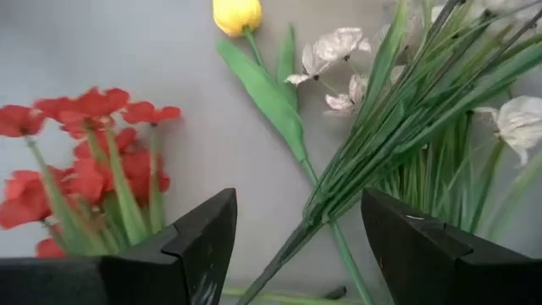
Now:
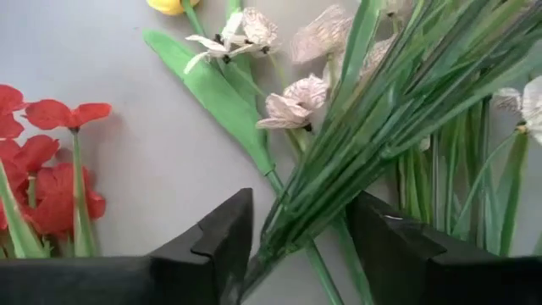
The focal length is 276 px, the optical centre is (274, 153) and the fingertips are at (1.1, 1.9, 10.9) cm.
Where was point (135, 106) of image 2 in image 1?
[199, 108]
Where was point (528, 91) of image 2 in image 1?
[504, 109]
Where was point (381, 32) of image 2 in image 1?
[399, 60]
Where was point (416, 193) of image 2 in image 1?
[415, 178]
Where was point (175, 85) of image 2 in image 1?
[234, 90]
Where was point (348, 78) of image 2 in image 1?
[371, 93]
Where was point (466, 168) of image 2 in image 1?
[452, 162]
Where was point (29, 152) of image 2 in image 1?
[119, 140]
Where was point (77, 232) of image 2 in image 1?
[151, 201]
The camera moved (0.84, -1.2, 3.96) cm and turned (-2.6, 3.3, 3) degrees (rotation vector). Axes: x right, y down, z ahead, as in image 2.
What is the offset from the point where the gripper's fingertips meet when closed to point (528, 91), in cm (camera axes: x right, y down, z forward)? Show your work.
In image 1: (504, 109)
Lens distortion: small
Without the rotation = (504, 109) rotated by (2.6, -3.3, -3) degrees = (477, 87)
Disparity in x = 477 - 528 = -51 px
Pixels from centre = 477 - 274 = 203 px
Depth = (focal length * move right - pixels from centre * move ahead) / disparity = (276 * 0.84 - 203 * 3.96) / (-51) = (231.84 - 803.88) / (-51) = -572.04 / (-51) = 11.2 cm
Right of the camera: about 10.5 cm
Down from the camera: about -2.6 cm
From the fingertips = (right, down, depth) - fingertips = (10.5, -2.6, 11.2) - (1.1, 1.9, 10.9) = (9.4, -4.5, 0.3) cm
Would the fingertips close on that exact spot? no
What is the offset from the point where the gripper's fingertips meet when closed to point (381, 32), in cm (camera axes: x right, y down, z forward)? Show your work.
In image 1: (399, 60)
Lens distortion: small
Without the rotation = (399, 60) rotated by (2.6, -3.3, -3) degrees = (377, 42)
Disparity in y = 42 - 32 = 10 px
Pixels from centre = 42 - 153 = -111 px
Depth = (focal length * move down - pixels from centre * move ahead) / disparity = (276 * (-1.2) - (-111) * 3.96) / 10 = (-331.2 - (-439.56)) / 10 = 108.36 / 10 = 10.8 cm
Right of the camera = (x - centre x) * depth / focal length = (381 - 274) * 10.8 / 276 = 4.2 cm
Down from the camera = (y - centre y) * depth / focal length = (32 - 153) * 10.8 / 276 = -4.7 cm
From the fingertips = (right, down, depth) - fingertips = (4.2, -4.7, 10.8) - (1.1, 1.9, 10.9) = (3.1, -6.6, -0.1) cm
Would the fingertips close on that exact spot? no
